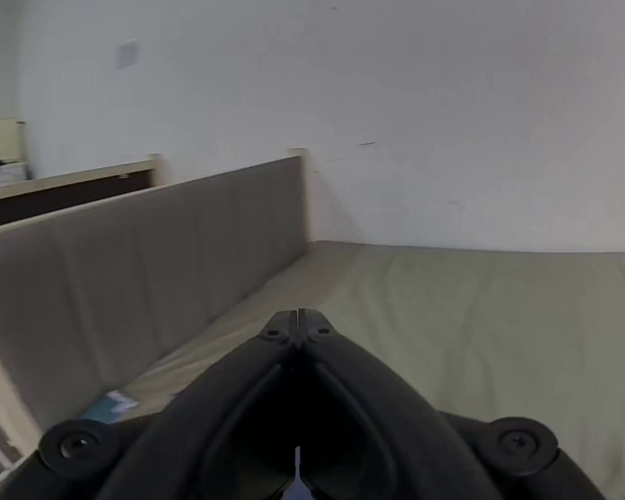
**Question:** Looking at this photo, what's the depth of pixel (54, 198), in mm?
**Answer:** Estimated at 1033 millimeters.

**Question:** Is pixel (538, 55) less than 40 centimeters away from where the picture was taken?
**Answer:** no

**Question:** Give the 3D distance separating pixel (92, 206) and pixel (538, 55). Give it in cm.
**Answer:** approx 131.2 centimeters

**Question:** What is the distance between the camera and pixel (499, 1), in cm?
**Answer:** 74.5 centimeters or so.

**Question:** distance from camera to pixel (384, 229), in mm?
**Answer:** Roughly 1225 millimeters from the viewpoint.

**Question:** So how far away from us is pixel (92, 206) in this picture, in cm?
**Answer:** About 44.9 centimeters from the camera.

